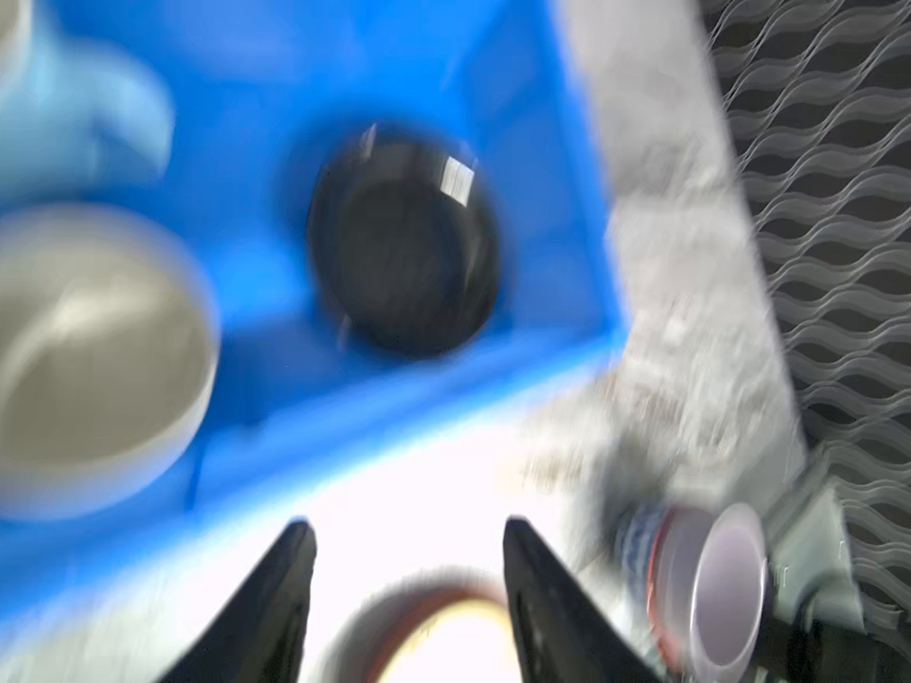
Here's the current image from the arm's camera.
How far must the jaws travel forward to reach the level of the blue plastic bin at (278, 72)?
23.8 centimetres
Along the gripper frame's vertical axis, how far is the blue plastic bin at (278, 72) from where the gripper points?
11.2 centimetres up
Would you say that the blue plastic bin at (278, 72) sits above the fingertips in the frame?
yes
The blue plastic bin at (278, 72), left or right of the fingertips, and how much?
8.6 centimetres to the left
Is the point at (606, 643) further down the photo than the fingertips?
yes
